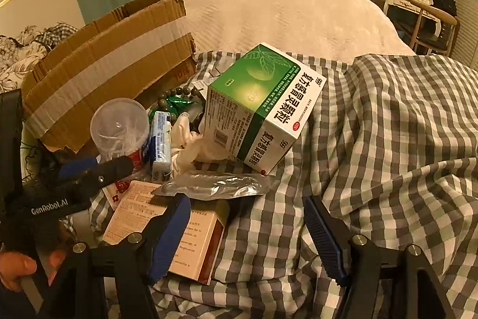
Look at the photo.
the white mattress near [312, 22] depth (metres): 0.396
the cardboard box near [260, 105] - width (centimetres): 7.4
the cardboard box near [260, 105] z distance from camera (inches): 5.8
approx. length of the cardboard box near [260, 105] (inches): 4.3
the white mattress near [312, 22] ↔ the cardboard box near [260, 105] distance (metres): 0.376
